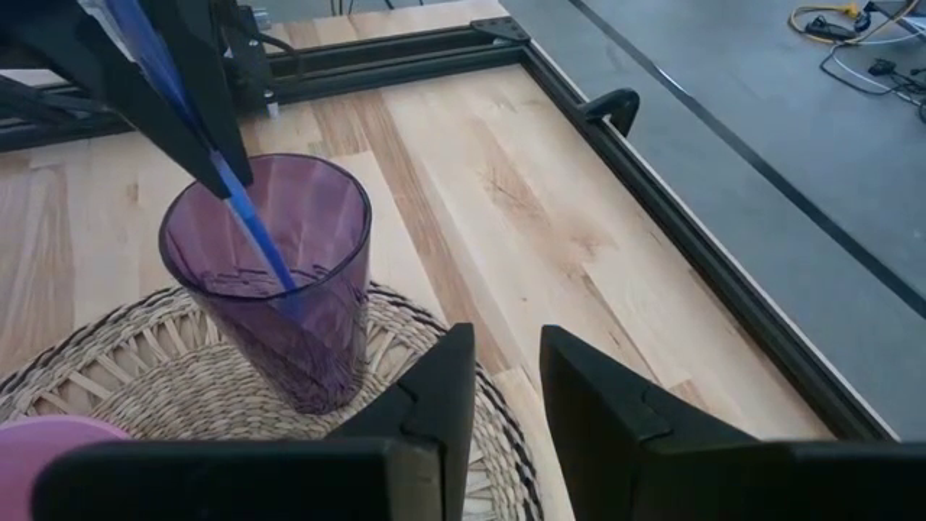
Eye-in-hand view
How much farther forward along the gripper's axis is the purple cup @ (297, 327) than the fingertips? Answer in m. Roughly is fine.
0.08 m
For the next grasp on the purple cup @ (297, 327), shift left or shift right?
Left
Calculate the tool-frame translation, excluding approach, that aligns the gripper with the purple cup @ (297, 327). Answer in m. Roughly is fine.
Left by 0.08 m, down by 0.04 m
